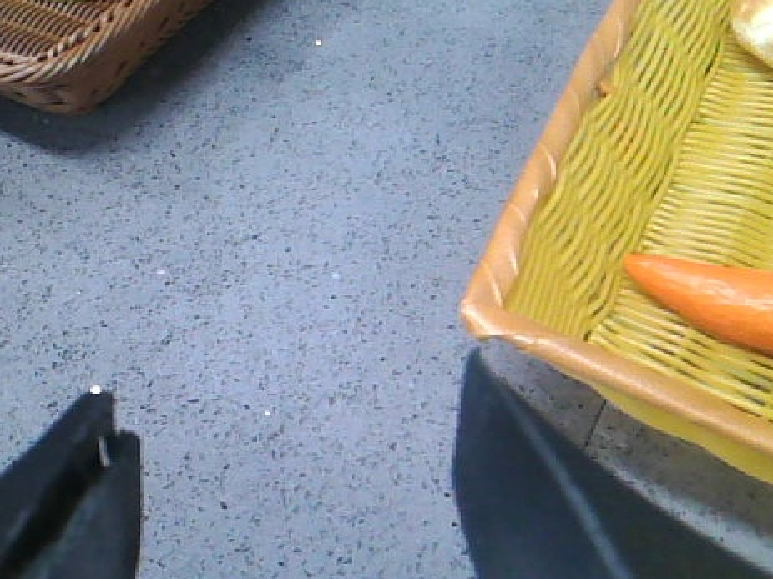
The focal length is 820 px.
If the centre marker had to be moved to sit on the orange carrot, should the marker go right or left?
Right.
If air were blown at the orange carrot from the outside inward toward the photo's middle, which way would the orange carrot be pushed, right or left?
Left.
